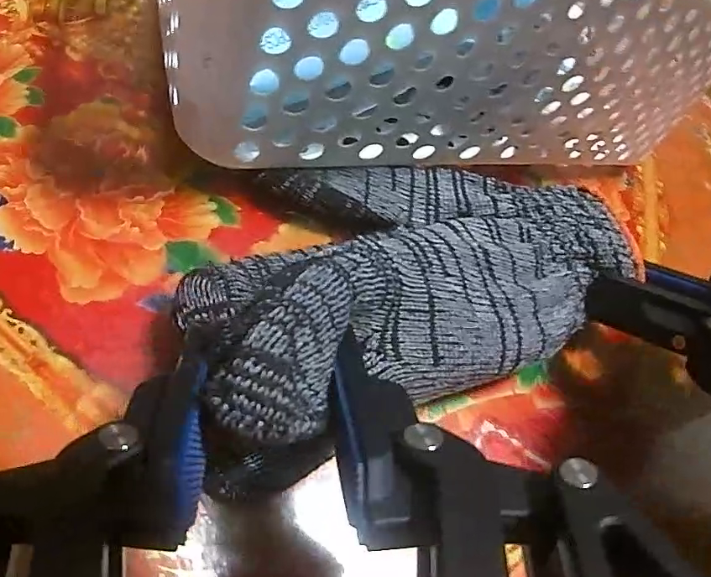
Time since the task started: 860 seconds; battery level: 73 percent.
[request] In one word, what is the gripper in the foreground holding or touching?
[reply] Glove
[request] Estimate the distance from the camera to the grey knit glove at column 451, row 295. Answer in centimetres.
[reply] 14.9 centimeters
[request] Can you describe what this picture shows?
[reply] Black gripper jaws with blue inner pads are at a grey and black knit glove on a bright floral covering, with a white perforated plastic basket behind it.
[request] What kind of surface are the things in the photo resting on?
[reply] A colourful floral-patterned cloth
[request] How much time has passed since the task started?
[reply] 860 seconds have passed since the task started.
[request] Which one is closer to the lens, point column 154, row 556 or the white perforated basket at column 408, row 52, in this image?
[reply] point column 154, row 556
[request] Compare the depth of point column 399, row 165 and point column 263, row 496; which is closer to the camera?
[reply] point column 263, row 496
